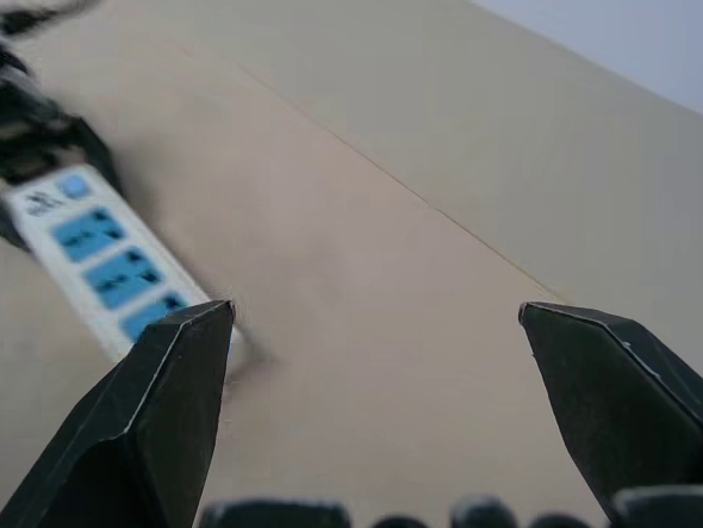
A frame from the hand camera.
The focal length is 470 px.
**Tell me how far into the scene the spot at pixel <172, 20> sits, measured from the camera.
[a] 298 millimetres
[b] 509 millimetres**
b

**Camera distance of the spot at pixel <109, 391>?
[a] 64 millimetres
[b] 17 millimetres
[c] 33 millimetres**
a

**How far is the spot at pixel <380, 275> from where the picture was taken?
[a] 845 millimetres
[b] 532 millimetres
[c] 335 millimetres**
c

